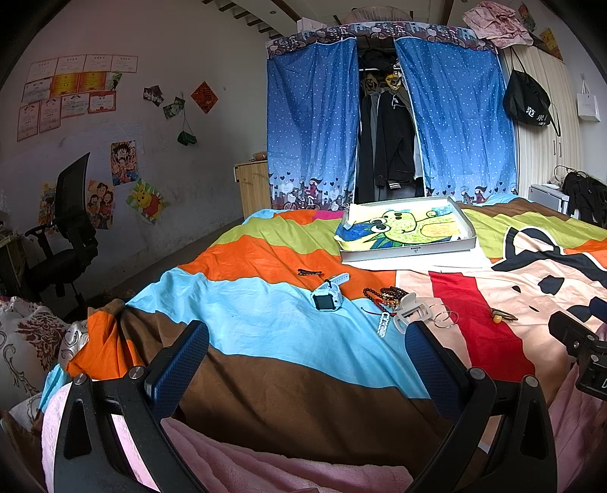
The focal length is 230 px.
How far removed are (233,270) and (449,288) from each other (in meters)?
0.50

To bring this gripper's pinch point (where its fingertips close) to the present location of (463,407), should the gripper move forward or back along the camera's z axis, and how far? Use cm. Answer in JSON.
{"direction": "back", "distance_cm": 8.0}

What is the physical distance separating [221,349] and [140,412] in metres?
0.30

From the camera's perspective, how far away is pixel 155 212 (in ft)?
5.83

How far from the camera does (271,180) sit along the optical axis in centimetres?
149.5

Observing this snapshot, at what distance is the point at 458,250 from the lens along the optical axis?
477 mm

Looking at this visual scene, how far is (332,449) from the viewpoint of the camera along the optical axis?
6.74 inches

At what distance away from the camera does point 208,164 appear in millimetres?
2285

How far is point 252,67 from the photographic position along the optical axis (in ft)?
8.38

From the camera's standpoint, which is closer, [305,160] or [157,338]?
[157,338]

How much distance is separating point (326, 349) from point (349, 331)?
0.208 feet

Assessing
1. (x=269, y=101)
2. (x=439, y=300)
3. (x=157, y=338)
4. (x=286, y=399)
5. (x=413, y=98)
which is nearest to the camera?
(x=286, y=399)

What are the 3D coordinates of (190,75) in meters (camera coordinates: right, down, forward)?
(-1.262, -1.979, 1.748)

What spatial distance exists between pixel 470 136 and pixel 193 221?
2486 mm

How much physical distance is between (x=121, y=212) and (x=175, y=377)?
2052mm

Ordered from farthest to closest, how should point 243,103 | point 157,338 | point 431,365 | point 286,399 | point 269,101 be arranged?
point 243,103 → point 269,101 → point 157,338 → point 286,399 → point 431,365

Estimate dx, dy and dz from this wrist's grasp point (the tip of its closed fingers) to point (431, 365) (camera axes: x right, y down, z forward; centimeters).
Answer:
(5.1, 0.9, -5.5)

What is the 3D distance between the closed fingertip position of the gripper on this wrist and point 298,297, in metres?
0.30

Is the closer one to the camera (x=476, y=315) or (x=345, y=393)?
(x=345, y=393)

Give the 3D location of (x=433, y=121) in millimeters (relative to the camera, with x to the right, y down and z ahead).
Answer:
(736, -767, 1025)

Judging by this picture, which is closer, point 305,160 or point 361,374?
point 361,374

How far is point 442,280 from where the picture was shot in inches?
17.82

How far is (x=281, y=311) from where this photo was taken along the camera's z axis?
374 millimetres

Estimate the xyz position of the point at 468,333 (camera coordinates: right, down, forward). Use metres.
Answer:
(0.256, 0.122, 0.285)

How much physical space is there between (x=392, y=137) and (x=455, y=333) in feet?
4.06

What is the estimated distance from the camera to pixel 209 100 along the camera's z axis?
2.10 metres

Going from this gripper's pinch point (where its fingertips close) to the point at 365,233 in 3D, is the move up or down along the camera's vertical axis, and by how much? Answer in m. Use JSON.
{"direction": "up", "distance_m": 0.098}
